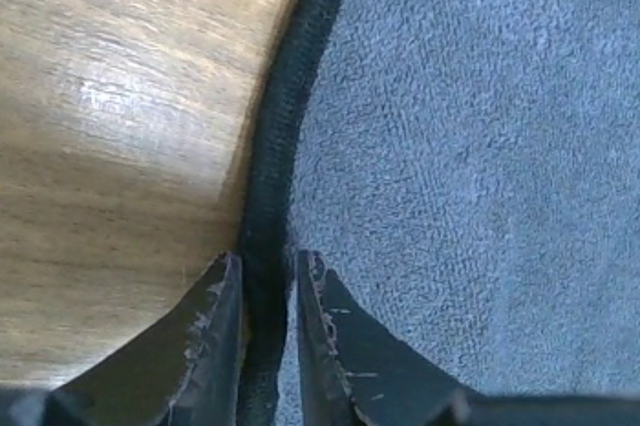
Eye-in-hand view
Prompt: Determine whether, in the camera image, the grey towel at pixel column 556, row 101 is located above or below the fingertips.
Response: The grey towel at pixel column 556, row 101 appears above the fingertips in the camera image.

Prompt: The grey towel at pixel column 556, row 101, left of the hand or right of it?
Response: I'd say right.

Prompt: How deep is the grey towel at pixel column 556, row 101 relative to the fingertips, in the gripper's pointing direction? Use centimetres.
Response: The grey towel at pixel column 556, row 101: 5.2 cm.

